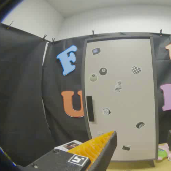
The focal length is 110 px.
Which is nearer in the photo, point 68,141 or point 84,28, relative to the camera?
point 68,141

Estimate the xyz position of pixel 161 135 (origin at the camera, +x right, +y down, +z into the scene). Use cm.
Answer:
(79.7, 67.3, 91.7)

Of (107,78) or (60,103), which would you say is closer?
(107,78)

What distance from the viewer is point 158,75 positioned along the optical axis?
3.146 feet

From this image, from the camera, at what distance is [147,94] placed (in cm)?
46.1

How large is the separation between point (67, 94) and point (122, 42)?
0.897 m

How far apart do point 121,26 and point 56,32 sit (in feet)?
4.503

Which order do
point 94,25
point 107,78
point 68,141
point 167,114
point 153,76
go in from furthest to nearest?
point 94,25 → point 68,141 → point 167,114 → point 107,78 → point 153,76

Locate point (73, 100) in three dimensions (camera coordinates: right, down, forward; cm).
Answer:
(-14.3, 18.4, 121.9)

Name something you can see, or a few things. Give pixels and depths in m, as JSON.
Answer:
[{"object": "dark vertical handle", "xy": [90, 108], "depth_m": 0.570}, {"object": "tall pale shoe cabinet", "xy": [120, 98], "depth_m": 0.514}, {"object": "printed card", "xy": [68, 145], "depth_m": 0.858}]

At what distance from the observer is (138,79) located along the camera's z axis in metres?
0.485

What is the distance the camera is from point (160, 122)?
0.929 meters

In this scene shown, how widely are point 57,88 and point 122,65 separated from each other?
966 mm

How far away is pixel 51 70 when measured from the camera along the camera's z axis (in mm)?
1386

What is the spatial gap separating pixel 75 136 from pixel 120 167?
716 millimetres

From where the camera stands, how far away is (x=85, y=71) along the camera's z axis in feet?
1.969

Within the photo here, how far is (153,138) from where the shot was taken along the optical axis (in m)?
0.430

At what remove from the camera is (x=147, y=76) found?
1.531ft
